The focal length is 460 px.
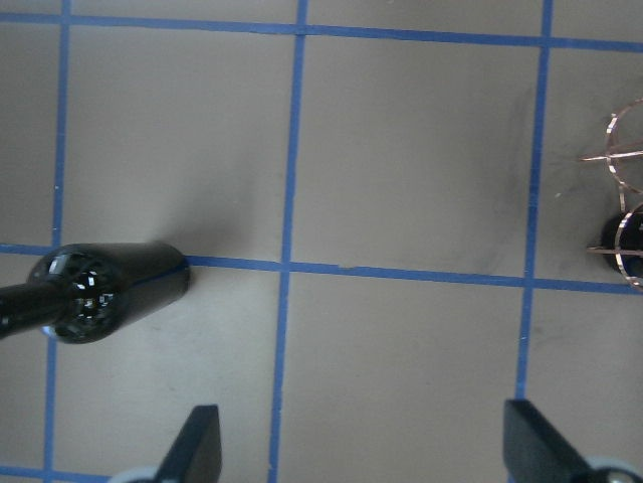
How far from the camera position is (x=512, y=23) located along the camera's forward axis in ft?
1.506

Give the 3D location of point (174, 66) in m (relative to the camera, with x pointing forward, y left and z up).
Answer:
(0.473, 0.156, 0.175)

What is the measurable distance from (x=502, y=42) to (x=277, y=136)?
24.2 centimetres

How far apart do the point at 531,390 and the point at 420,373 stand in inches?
4.47

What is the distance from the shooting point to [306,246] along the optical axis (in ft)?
1.555

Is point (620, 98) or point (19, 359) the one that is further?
point (19, 359)

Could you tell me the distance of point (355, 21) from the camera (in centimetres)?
46.5

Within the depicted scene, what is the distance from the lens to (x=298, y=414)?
47.9 cm

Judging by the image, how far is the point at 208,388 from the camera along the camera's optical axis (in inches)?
18.99

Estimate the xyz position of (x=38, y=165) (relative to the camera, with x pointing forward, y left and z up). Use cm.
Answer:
(48.2, 30.1, 7.6)

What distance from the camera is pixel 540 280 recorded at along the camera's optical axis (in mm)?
465

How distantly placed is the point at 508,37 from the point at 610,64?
0.103 m

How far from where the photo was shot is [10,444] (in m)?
0.493

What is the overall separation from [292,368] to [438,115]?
11.67 inches

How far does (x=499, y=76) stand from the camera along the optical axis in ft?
1.512

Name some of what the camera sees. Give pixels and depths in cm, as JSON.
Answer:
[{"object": "standing bottle", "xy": [100, 291], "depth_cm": 31.9}]
